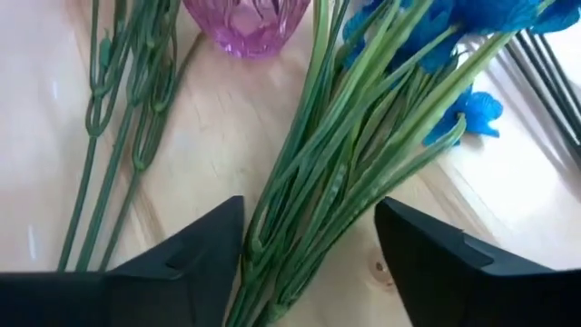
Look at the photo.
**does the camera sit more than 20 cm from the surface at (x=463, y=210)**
No.

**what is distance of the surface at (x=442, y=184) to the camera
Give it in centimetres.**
12.3 cm.

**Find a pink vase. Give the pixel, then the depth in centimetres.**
(x=247, y=22), 12.7 cm

